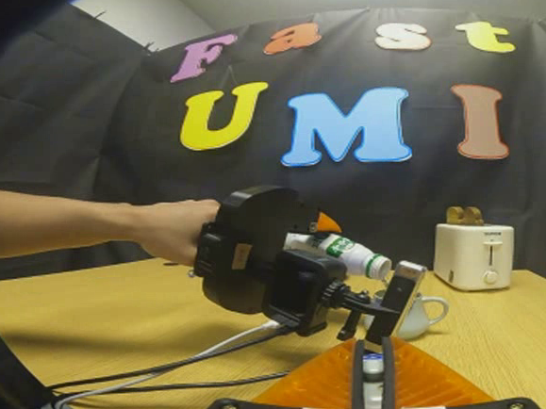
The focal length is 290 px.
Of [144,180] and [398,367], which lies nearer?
[398,367]

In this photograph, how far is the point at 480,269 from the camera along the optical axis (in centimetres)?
44.0

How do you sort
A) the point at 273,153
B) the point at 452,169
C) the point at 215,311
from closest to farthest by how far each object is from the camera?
the point at 215,311
the point at 452,169
the point at 273,153

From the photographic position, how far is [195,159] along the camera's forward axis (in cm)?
94.8

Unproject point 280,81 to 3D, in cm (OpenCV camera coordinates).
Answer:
(-0.7, -48.0, 88.7)

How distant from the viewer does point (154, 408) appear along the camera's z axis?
0.158 meters

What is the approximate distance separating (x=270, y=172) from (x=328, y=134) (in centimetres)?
21.2

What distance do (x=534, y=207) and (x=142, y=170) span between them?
1.289m

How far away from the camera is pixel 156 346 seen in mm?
291

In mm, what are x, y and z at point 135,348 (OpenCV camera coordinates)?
(-193, 185, 279)

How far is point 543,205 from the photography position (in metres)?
0.536

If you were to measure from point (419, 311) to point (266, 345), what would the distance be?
0.654ft

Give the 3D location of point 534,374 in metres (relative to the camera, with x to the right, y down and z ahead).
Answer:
(0.233, 0.177, 0.127)

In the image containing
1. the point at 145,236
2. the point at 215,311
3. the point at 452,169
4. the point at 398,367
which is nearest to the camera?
the point at 398,367

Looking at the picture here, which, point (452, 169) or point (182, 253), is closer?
point (182, 253)

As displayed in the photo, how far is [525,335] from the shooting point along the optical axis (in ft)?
0.697

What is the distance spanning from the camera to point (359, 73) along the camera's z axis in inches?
31.40

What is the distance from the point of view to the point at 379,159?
745mm

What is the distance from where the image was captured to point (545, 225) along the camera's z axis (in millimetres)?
526

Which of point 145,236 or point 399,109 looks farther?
point 399,109

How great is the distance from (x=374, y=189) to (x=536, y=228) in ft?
1.674

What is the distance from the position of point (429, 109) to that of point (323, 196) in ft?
1.432

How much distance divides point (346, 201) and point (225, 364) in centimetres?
60.4
